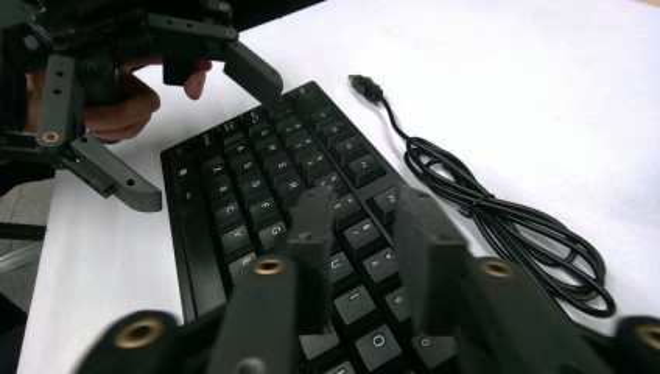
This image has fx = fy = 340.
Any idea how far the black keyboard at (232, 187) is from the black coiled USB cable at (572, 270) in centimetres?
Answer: 17.6
